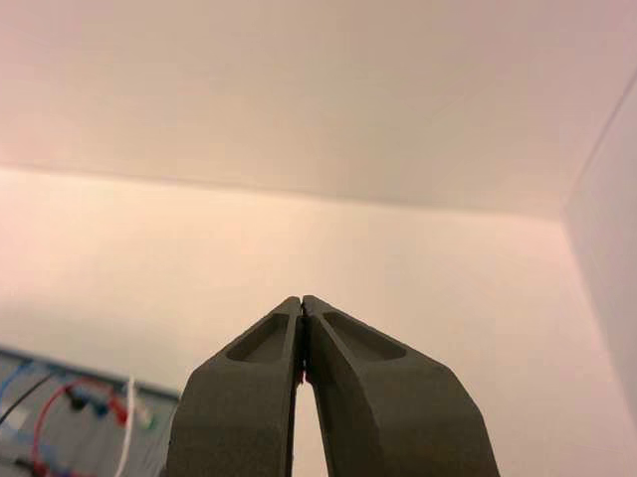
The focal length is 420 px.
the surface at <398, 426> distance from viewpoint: 7.1 centimeters
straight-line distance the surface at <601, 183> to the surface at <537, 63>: 17.2 centimeters
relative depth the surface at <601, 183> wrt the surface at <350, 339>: 45.4 centimeters
